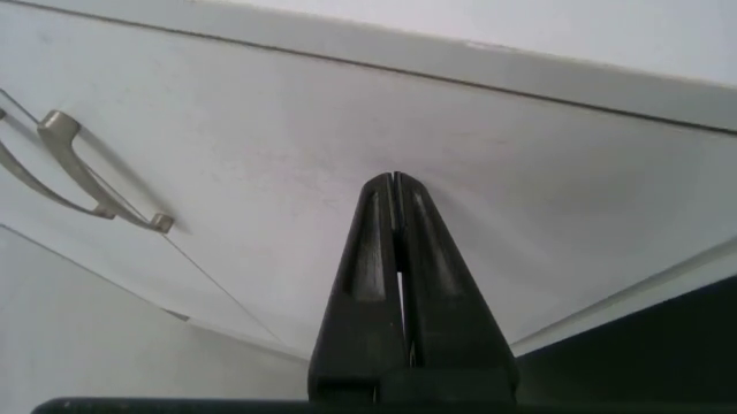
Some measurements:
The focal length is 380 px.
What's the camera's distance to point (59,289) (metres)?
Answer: roughly 0.912 metres
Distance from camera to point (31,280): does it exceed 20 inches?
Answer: yes
